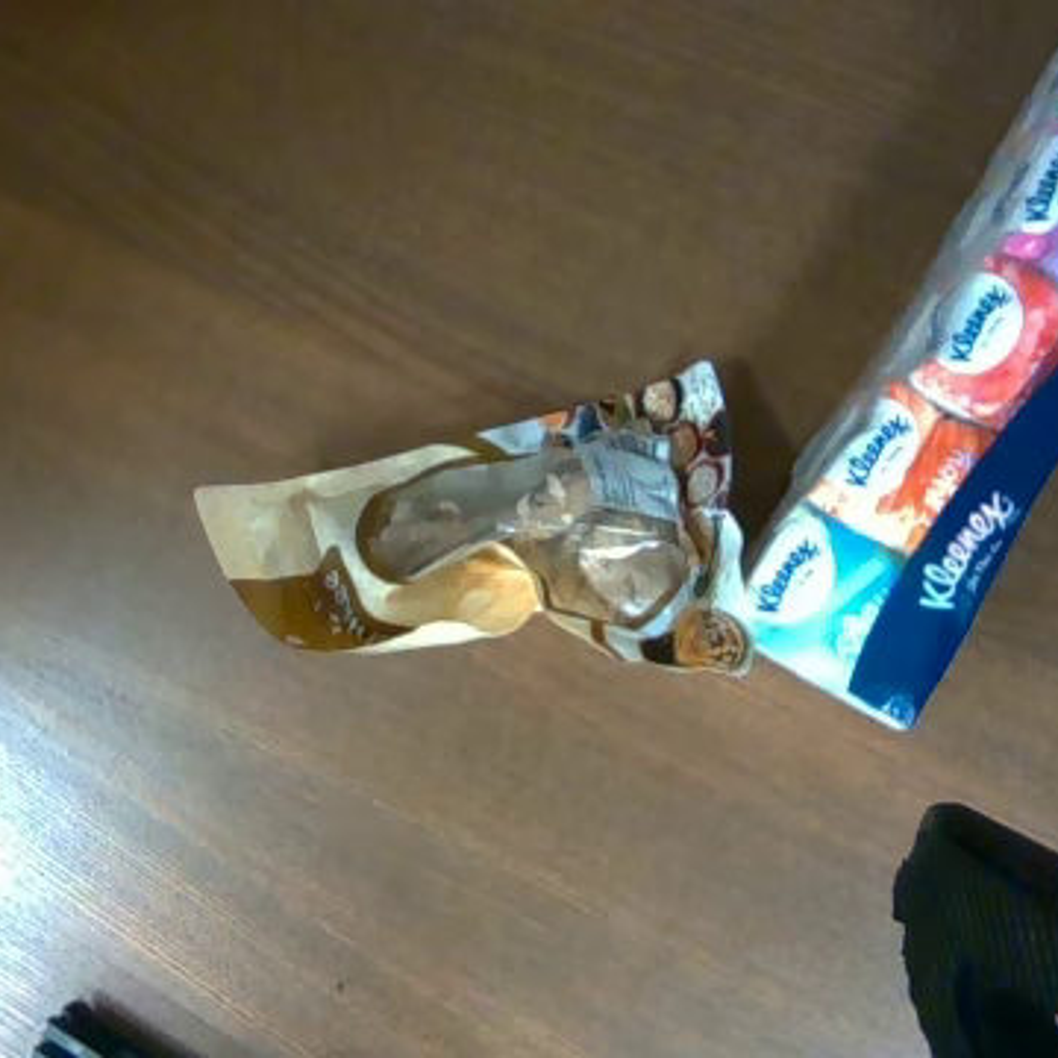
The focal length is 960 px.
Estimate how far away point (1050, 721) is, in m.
0.369
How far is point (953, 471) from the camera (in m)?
0.326
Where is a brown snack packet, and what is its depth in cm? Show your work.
Pixel: (404, 553)
Edge pixels: (268, 630), (730, 515)
Size in the image = √((730 - 268)² + (630 - 515)²) = 476 px
True size ≈ 18.0 cm
Depth = focal length · true size / size in the image = 960 · 18.0 / 476 = 36.3 cm
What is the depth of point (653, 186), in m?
0.417
